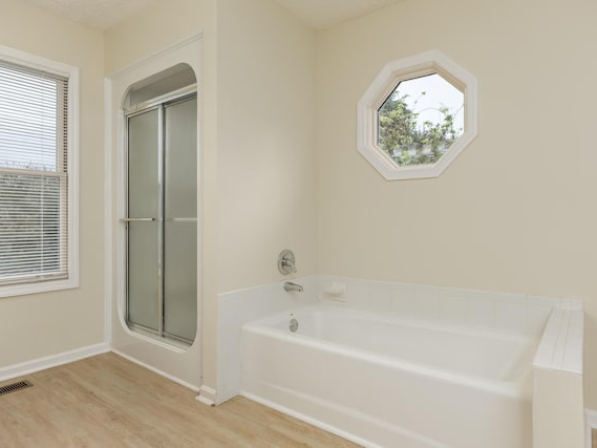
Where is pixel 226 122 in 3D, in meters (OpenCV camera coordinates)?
(-0.43, -0.61, 2.26)

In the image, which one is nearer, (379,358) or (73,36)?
(379,358)

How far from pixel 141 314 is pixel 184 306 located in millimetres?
539

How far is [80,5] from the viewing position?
262 centimetres

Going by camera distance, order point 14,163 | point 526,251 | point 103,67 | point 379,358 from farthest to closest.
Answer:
1. point 103,67
2. point 14,163
3. point 526,251
4. point 379,358

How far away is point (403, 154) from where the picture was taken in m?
2.62

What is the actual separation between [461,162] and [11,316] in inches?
124

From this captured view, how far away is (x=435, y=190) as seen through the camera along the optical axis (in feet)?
7.99

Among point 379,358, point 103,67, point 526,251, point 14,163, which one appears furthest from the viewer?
point 103,67

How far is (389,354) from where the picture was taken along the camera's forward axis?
2.49m

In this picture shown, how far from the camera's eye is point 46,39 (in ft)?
8.90

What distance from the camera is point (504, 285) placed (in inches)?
87.1

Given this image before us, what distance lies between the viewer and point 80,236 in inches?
114

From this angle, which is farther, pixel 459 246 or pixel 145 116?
pixel 145 116

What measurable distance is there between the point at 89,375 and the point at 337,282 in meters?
1.85

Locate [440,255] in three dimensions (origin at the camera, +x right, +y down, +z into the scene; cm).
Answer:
(93, 21, 243)

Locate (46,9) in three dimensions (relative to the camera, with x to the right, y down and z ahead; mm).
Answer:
(-1779, -1513, 2682)

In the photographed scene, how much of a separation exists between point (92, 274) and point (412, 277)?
2.44m

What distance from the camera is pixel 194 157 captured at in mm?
2562

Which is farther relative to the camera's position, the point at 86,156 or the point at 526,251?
the point at 86,156

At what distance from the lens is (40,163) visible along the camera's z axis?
8.82ft

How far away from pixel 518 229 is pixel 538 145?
0.49 meters

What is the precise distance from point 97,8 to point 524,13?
278 cm
